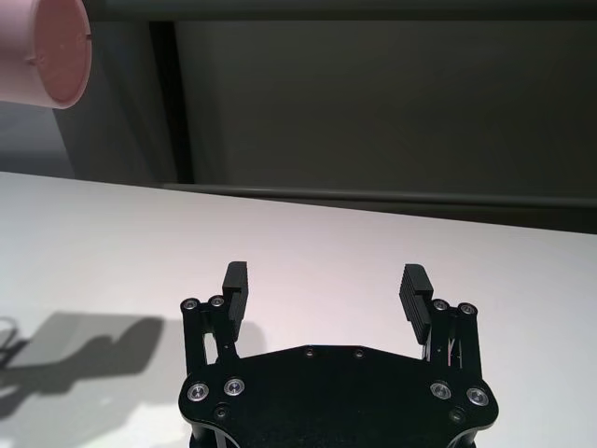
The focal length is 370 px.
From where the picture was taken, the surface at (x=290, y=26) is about 30.4 in away.
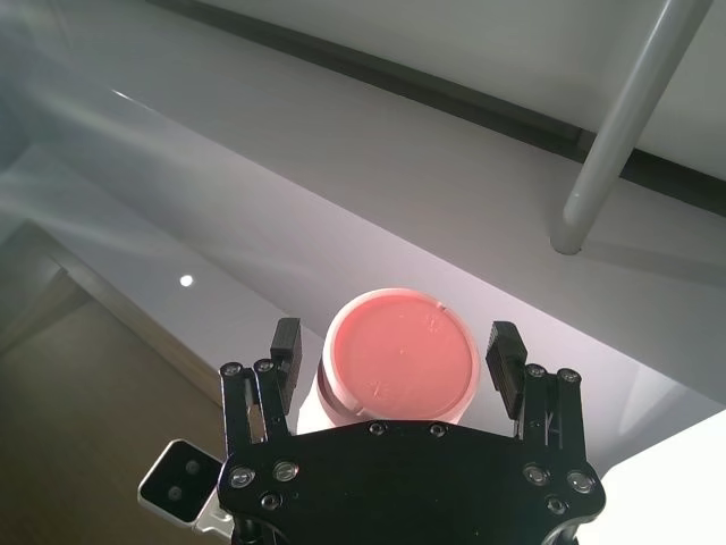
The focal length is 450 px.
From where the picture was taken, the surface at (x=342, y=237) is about 33.2 in away.
